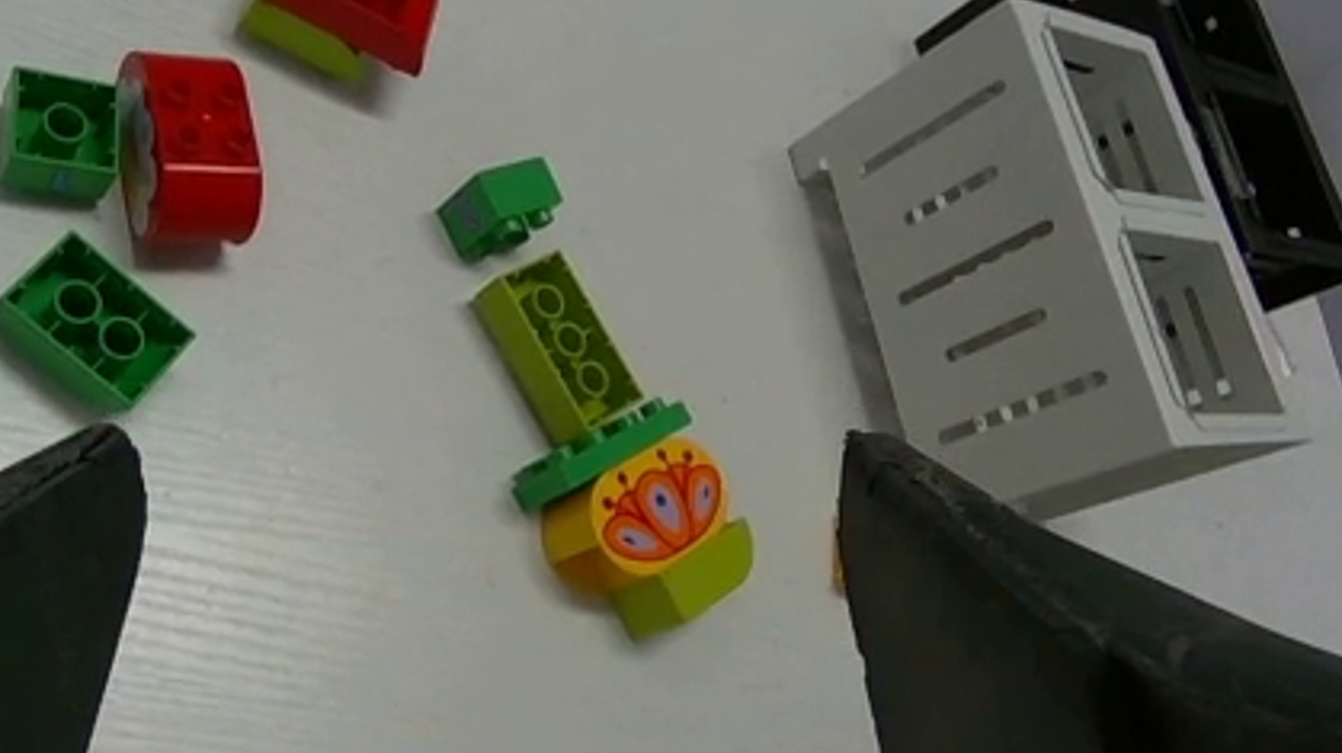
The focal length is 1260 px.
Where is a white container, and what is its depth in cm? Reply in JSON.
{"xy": [1084, 354], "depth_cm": 47.1}
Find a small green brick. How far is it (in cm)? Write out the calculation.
Position in the image: (501, 206)
Edge pixels: (449, 234), (553, 183)
Apparent span = √((553 - 449)² + (234 - 183)²) = 116 px
Actual span ≈ 4.2 cm
Distance from the camera = focal length × actual span / apparent span = 1260 × 4.2 / 116 = 45.6 cm
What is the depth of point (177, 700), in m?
0.355
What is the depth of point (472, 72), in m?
0.507
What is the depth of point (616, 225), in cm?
51.7
